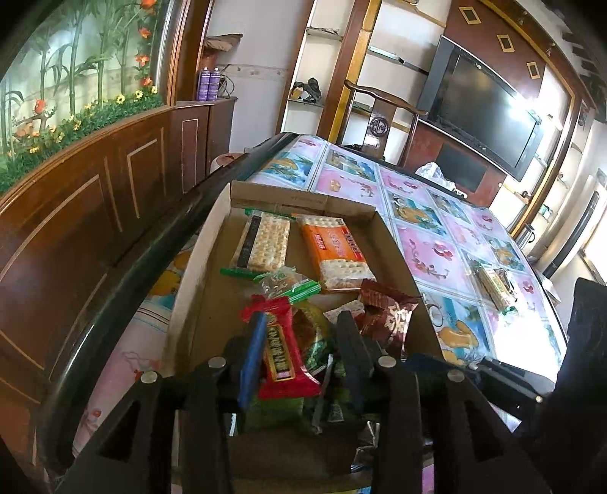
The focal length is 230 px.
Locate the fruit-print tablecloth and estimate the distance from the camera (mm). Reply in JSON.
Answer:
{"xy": [428, 247], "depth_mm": 349}

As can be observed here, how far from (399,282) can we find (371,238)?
87 mm

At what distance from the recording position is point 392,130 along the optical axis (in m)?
1.422

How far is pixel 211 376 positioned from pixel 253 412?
2.75 inches

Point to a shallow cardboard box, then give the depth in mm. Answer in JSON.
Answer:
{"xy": [197, 266], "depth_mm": 185}

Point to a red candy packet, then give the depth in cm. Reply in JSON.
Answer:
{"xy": [279, 353], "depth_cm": 12.3}

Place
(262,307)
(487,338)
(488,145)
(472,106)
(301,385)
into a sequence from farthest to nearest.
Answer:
1. (488,145)
2. (472,106)
3. (487,338)
4. (262,307)
5. (301,385)

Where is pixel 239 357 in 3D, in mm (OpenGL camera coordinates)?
(-24, -39, -81)

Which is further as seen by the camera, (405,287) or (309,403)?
(405,287)

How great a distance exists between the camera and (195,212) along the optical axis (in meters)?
0.271

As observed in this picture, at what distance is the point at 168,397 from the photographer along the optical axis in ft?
0.201

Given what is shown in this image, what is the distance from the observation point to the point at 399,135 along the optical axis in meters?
1.440

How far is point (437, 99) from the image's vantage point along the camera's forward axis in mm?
1090

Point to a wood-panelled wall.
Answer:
(95,209)

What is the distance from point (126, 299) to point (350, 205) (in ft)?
0.933

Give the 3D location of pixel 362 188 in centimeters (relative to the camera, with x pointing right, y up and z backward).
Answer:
(12.3, 13.8, -45.6)

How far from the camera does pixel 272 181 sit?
0.374 meters

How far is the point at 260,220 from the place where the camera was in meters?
0.251

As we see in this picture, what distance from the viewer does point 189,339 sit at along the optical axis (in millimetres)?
152

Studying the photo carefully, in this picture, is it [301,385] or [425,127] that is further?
[425,127]

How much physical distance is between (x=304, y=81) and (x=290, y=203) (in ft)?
4.655
